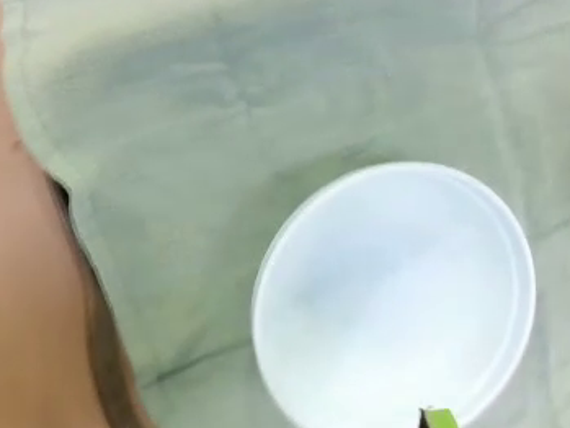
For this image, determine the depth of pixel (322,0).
The depth is 24.3 cm.
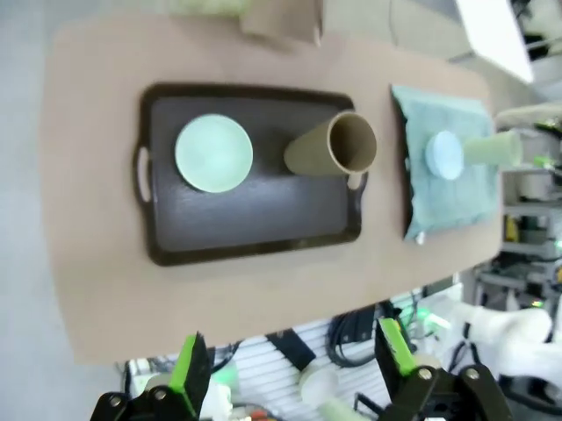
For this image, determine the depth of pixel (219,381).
The depth is 70.2 cm.
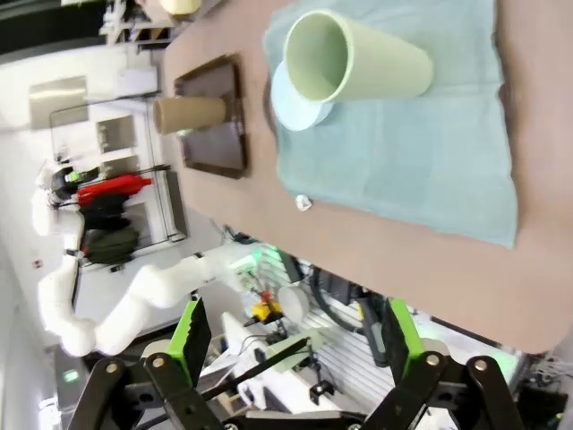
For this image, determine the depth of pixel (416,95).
The depth is 33.7 cm.
